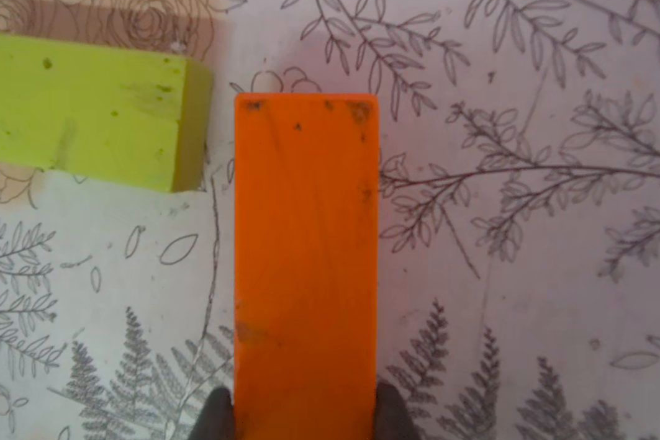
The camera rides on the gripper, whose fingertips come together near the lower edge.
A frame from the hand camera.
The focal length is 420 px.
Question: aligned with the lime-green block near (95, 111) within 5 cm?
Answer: No

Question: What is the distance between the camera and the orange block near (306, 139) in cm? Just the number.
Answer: 7.8

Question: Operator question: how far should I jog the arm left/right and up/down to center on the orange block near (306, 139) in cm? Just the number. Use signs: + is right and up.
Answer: [0.0, 5.9]

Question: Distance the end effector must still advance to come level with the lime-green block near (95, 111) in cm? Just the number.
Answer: 3.2

